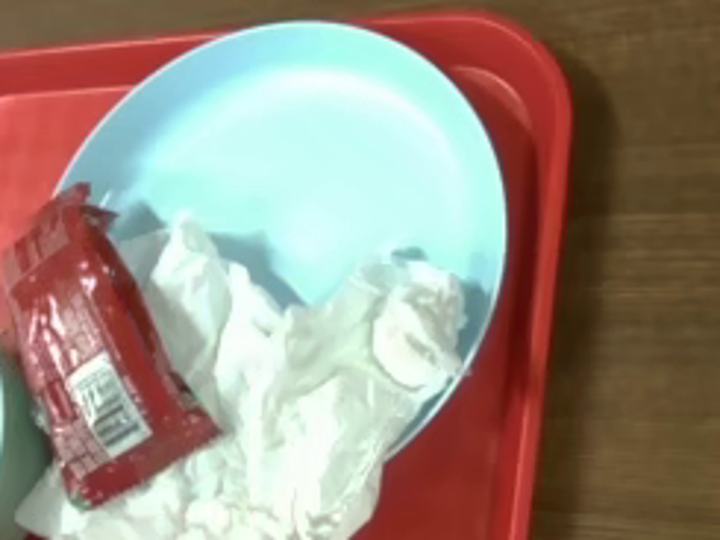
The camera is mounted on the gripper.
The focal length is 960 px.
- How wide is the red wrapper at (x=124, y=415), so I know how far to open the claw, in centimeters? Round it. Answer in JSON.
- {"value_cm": 5}
